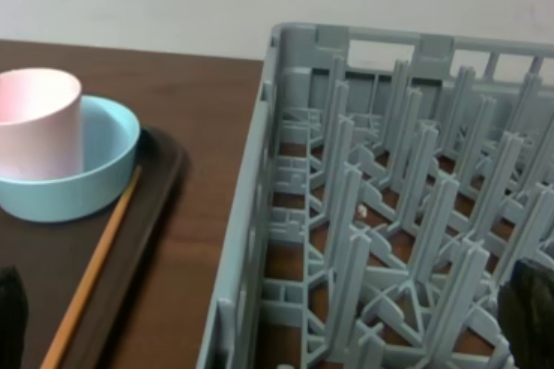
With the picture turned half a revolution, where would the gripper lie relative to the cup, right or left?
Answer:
left
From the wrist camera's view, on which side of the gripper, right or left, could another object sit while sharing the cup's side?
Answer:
left
